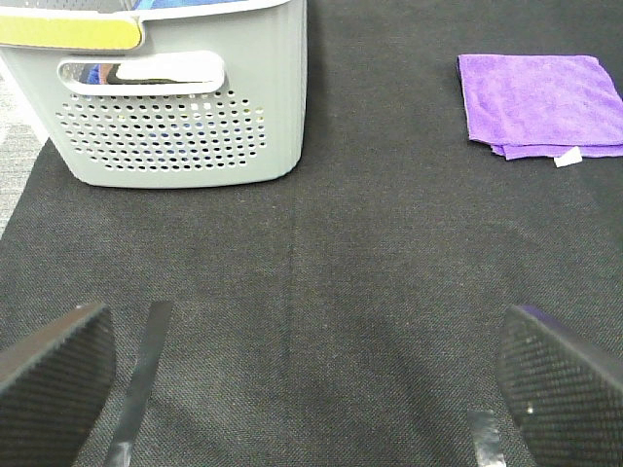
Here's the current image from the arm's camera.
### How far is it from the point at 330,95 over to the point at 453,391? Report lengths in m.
The Euclidean distance from the point at 330,95 to the point at 453,391 measures 0.343 metres.

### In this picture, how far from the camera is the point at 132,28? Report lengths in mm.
The point at 132,28 sits 321 millimetres from the camera.

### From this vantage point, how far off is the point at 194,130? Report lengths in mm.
From the viewpoint of this photo, the point at 194,130 is 406 millimetres away.

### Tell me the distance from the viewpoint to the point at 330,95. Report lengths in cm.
In camera coordinates, the point at 330,95 has a depth of 55.0 centimetres.

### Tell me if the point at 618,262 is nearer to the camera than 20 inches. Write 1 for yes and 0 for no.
1

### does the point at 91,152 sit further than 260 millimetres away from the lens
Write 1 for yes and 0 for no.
1

